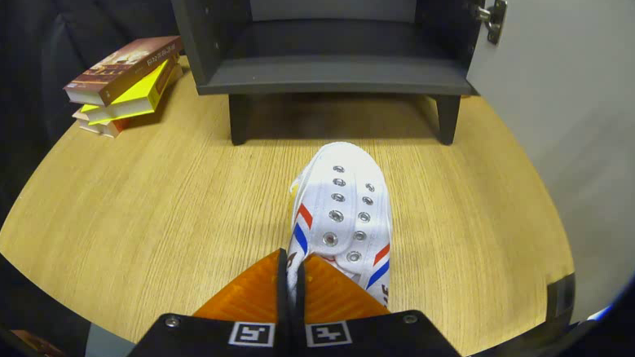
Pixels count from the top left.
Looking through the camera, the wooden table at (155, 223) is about 28cm away.
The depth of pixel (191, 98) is 44cm.
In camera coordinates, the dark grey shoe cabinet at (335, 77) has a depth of 27cm.
